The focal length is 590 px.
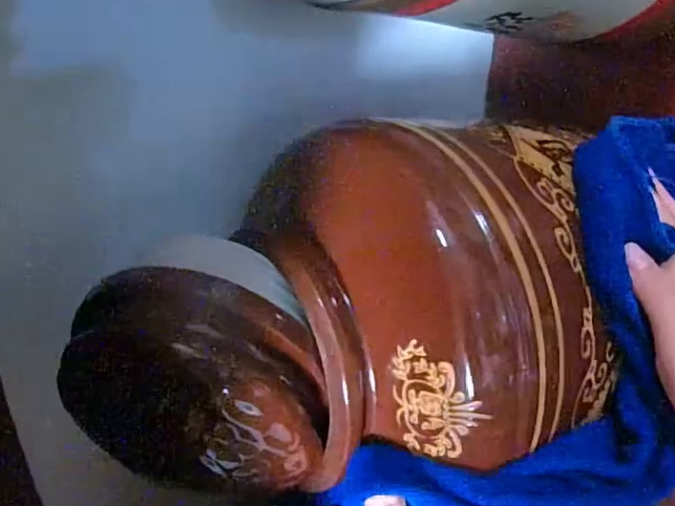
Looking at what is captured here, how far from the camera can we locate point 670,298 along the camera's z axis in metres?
0.232

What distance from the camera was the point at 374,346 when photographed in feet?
0.782

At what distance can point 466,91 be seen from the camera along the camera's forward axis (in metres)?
0.505

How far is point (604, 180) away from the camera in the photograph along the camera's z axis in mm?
262

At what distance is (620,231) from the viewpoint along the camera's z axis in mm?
246

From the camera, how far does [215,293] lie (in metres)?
0.236

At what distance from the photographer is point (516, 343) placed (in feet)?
0.730

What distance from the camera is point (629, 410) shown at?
0.252 m

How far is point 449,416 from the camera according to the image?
22.3 centimetres
